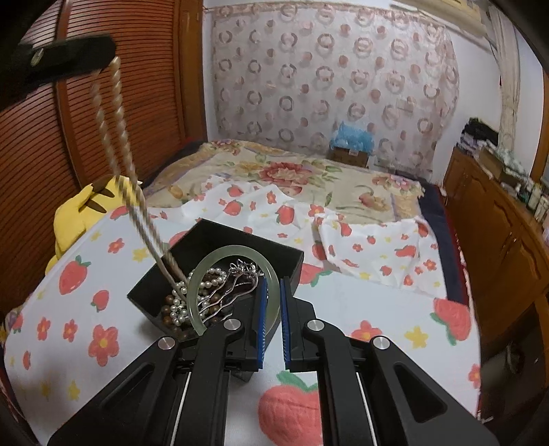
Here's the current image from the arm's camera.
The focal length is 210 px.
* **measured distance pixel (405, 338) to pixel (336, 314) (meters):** 0.088
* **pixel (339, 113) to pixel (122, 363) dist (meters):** 2.001
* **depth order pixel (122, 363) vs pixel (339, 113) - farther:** pixel (339, 113)
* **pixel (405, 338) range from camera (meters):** 0.177
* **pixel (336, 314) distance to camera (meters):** 0.208
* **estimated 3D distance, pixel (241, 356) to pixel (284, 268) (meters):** 0.149
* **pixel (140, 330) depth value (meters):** 0.184
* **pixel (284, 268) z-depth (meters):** 0.213
